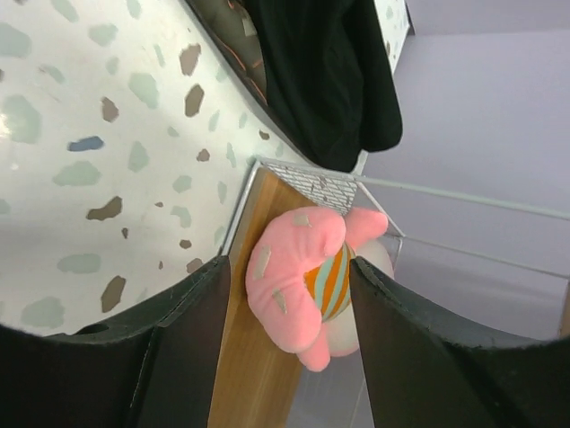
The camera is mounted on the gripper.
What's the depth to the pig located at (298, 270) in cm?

23.4

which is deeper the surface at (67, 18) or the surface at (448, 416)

surface at (67, 18)

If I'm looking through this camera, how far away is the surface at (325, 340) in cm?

28.4

